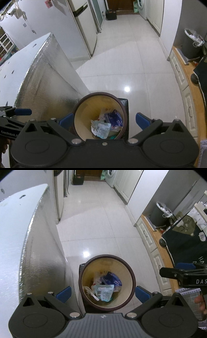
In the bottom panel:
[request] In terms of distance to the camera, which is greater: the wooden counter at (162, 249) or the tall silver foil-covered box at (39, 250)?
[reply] The wooden counter
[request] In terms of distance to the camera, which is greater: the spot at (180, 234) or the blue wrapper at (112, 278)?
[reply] The spot at (180, 234)
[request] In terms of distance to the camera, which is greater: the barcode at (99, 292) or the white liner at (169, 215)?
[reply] The white liner
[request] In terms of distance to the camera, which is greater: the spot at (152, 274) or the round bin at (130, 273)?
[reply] The spot at (152, 274)
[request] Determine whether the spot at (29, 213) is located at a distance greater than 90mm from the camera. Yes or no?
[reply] Yes
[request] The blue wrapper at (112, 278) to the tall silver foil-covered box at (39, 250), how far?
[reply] 42.7cm
